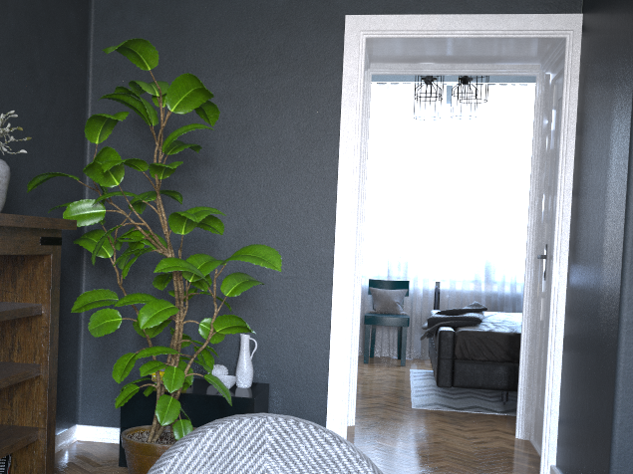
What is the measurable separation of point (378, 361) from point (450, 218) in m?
1.62

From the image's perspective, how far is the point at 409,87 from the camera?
358 inches

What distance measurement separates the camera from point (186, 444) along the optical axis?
143cm

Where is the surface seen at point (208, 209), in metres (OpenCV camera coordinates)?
(-0.44, -0.11, 3.63)

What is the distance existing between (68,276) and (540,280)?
2.72 meters

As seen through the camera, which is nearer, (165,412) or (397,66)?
(165,412)

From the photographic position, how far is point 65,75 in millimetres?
4393

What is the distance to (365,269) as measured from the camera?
9083mm

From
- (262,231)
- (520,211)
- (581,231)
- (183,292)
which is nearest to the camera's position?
(183,292)

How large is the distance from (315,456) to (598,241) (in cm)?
259

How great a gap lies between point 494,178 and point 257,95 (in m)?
4.83

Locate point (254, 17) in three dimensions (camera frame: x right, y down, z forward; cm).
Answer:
(-32, -113, 463)

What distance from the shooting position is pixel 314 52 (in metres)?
4.60

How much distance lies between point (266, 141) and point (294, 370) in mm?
1202

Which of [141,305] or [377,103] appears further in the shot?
[377,103]

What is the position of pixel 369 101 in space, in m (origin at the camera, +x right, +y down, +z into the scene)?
(0.32, -0.83, 5.51)

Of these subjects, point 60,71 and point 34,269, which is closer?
point 34,269

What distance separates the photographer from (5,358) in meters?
3.29

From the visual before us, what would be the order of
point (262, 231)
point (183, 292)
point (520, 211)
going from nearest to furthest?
point (183, 292)
point (262, 231)
point (520, 211)

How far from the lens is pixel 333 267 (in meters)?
4.57

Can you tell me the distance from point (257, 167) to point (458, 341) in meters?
2.42

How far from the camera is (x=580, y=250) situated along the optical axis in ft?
13.6

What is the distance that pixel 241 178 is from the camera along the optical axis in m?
4.63
